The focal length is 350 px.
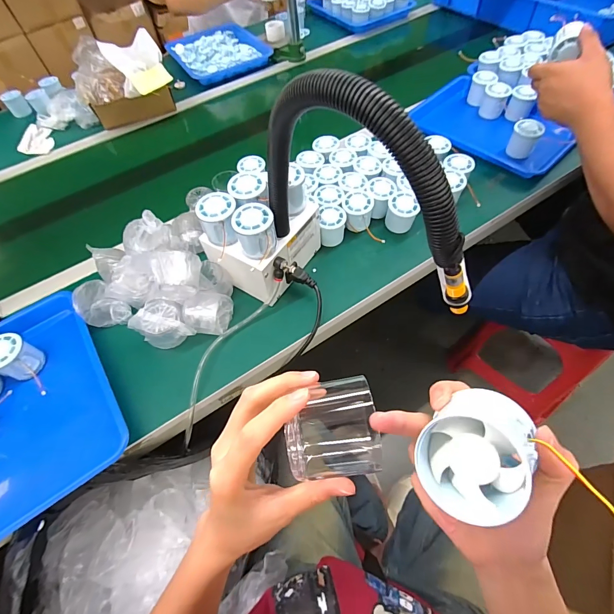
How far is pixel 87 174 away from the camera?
105.0 centimetres

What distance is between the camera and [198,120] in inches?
58.27

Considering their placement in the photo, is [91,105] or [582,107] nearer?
[582,107]

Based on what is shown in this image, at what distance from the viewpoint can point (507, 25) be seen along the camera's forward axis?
1.116 meters

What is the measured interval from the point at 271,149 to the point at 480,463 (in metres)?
0.383

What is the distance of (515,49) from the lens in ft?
2.930

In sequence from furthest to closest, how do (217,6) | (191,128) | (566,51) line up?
(191,128) > (217,6) > (566,51)

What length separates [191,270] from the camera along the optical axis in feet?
1.747

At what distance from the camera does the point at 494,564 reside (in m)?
0.233

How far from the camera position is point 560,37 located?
0.585m

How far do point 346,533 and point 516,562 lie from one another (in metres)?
0.461

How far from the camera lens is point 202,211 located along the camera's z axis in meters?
0.503

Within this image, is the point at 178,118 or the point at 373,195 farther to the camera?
the point at 178,118

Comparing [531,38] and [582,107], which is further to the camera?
[531,38]

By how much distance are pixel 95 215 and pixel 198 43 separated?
0.747 meters

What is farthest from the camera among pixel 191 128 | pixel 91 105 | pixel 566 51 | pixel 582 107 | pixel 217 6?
pixel 191 128

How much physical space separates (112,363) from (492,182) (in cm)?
80.8

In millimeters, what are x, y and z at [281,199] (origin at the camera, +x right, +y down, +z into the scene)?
(-36, -151, 487)

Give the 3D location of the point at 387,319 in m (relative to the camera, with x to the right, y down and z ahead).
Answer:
(0.308, 0.047, 1.322)

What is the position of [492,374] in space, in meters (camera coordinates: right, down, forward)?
(0.600, 0.217, 1.124)

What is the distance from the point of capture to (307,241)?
594mm

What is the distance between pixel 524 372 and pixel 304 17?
1.567 metres

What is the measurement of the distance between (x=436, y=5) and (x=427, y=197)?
141.5 cm
